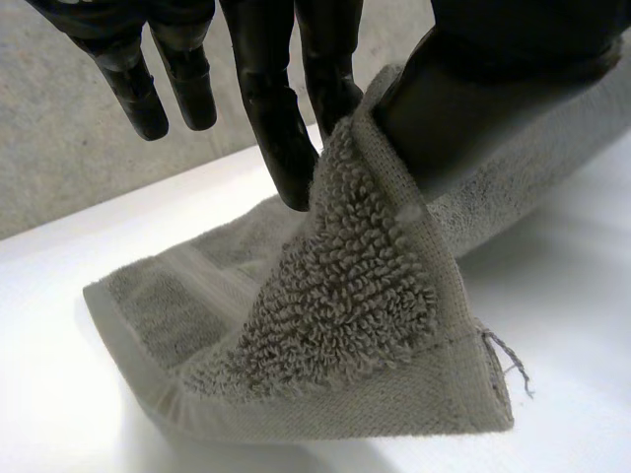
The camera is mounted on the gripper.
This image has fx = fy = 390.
From this vantage point, how far off is the point at column 78, row 228?
(a) 1222 millimeters
(b) 583 millimeters
(b)
depth of the point at column 111, row 220
(a) 583 millimeters
(b) 3095 millimeters
(c) 1017 millimeters
(d) 1774 millimeters
(a)
Could you check which is nearer to the camera, the point at column 363, row 36 or the point at column 122, row 207?
(a) the point at column 363, row 36
(b) the point at column 122, row 207
(b)
how far away is the point at column 92, row 189 from the camera in this shot
(a) 652 millimeters
(b) 298 millimeters
(a)
Is the point at column 104, row 185 nearer than 1400 millimeters to the camera or not?
(a) Yes
(b) No
(a)
Checking: how far is the point at column 69, row 195 from my camera right now?
(a) 1582 millimeters
(b) 637 millimeters
(c) 2493 millimeters
(d) 1004 millimeters
(b)
In three-dimensional space, how far apart are the point at column 104, row 185 and the point at column 78, row 228?
(a) 108 millimeters
(b) 25 millimeters
(c) 12 millimeters
(d) 52 millimeters
(a)
What's the distance between the point at column 363, row 36 and the point at column 122, row 207?
(a) 613 millimeters
(b) 287 millimeters
(a)
